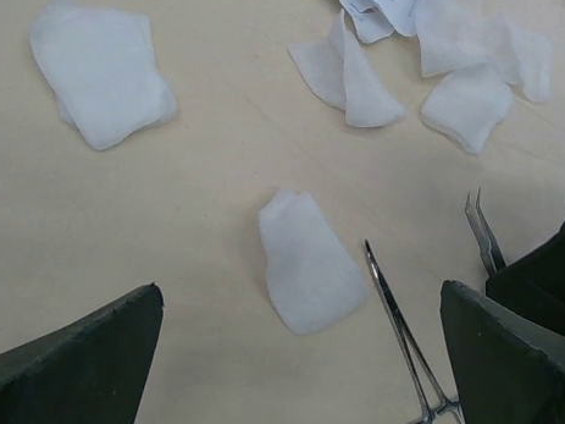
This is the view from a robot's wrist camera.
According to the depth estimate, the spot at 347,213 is 26.4 centimetres from the camera.
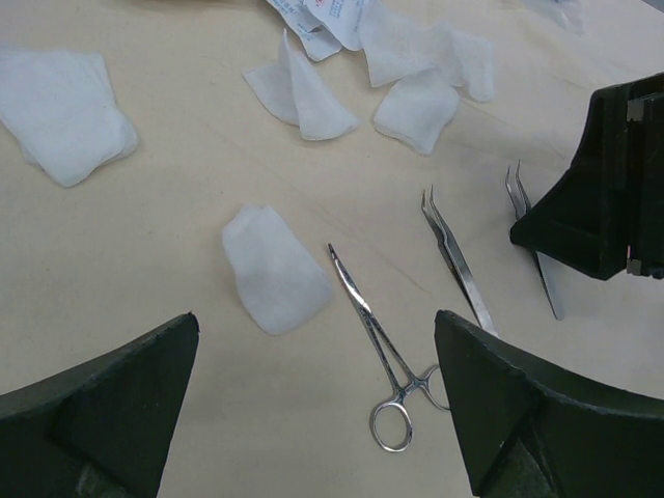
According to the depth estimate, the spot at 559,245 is 25.4 centimetres from the camera.
